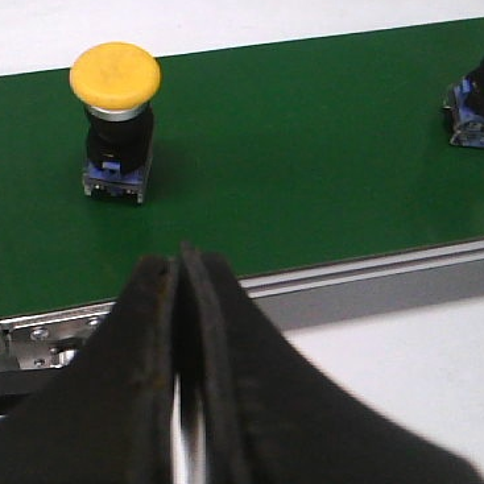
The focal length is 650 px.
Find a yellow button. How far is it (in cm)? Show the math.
Pixel: (114, 75)
Opposite edges: (70, 76), (160, 76)
Apparent span = 160 - 70 = 90 px
True span ~ 3.6 cm
Distance = focal length * true span / apparent span = 650 * 3.6 / 90 = 26.0 cm
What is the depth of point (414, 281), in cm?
33.7
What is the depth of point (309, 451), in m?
0.061
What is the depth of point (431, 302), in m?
0.365
